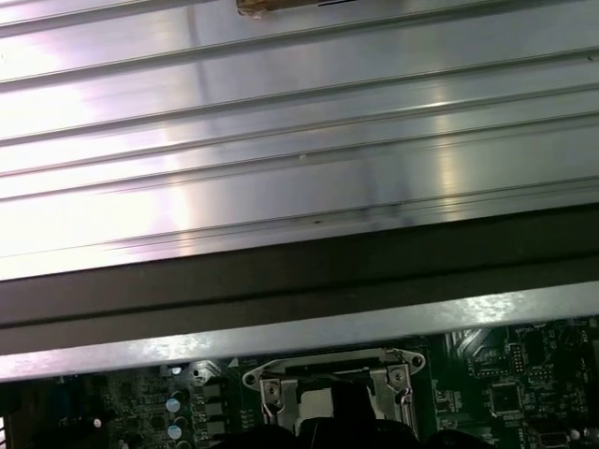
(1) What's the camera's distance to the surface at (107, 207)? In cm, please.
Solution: The depth is 21.4 cm.
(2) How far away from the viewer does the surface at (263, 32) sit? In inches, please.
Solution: The camera is 8.3 in from the surface at (263, 32).
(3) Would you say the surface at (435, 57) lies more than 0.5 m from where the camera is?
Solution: No
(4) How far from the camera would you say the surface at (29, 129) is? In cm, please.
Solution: 21.6 cm or so.
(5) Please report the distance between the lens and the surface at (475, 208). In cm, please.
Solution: The camera is 20.6 cm from the surface at (475, 208).
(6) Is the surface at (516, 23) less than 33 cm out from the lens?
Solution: Yes
